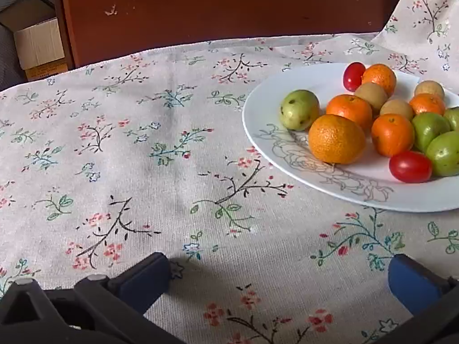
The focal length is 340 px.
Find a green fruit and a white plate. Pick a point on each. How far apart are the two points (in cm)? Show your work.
Green fruit: pixel (299, 111), depth ≈ 22.6 cm
White plate: pixel (367, 182), depth ≈ 19.2 cm
Difference in the image plane ≈ 6.1 cm
Depth difference = 22.6 - 19.2 = 3.4 cm
Distance = √(difference in the image plane² + depth difference²) = √(6.1² + 3.4²) = 7.0 cm
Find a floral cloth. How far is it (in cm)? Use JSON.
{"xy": [97, 167], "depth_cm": 21.5}
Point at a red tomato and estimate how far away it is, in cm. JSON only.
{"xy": [409, 165], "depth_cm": 19.3}
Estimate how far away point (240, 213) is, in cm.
18.7
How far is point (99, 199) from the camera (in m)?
0.19
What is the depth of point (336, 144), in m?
0.19
